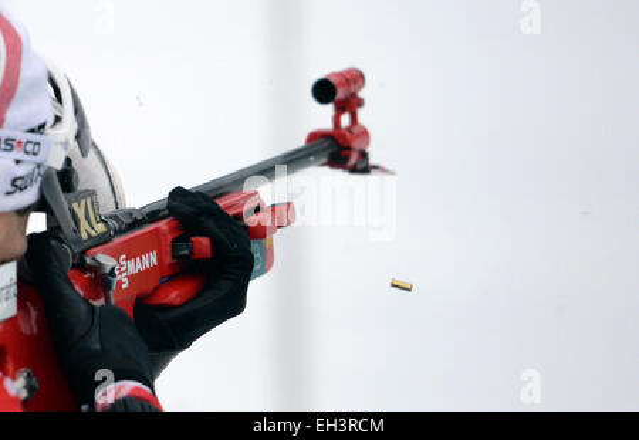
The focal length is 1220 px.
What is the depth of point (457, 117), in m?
1.817
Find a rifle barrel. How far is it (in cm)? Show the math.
Location: (256, 169)
Edges: (144, 213), (338, 145)
Size in pixels = √((338 − 144)² + (213 − 145)²) = 206 px
Real size ≈ 26.8 cm
Distance from the camera = focal length × real size ÷ size in pixels = 1220 × 26.8 ÷ 206 = 158.7 cm
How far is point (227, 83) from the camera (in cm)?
181.1
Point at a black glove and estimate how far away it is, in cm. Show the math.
Location: (216, 287)
Edges: (156, 375), (225, 212)
Size in pixels = √((225 − 156)² + (375 − 212)²) = 177 px
Real size ≈ 18.4 cm
Distance from the camera = focal length × real size ÷ size in pixels = 1220 × 18.4 ÷ 177 = 126.8 cm
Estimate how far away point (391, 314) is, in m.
1.664
